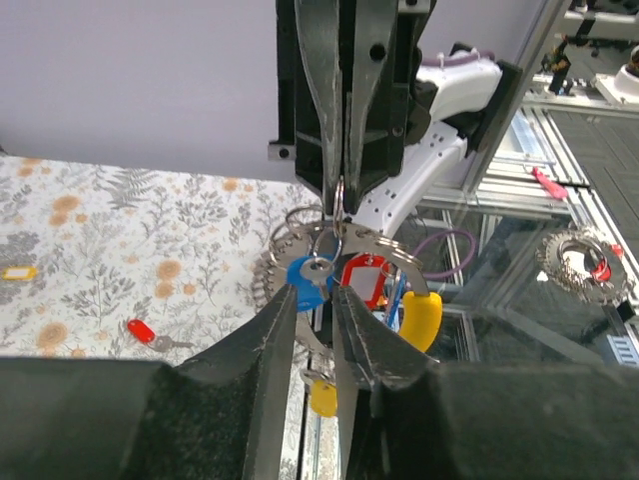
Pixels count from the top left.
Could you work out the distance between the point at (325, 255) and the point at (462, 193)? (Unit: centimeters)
Estimated: 73.2cm.
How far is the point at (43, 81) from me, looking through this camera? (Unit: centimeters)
72.2cm, roughly.
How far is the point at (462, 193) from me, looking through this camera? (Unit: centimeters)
The camera is 82.0cm from the point at (462, 193).
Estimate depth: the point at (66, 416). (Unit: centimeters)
Maybe 3.1cm.
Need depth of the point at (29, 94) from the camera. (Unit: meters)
Maybe 0.743m.
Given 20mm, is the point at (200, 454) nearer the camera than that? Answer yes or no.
No.
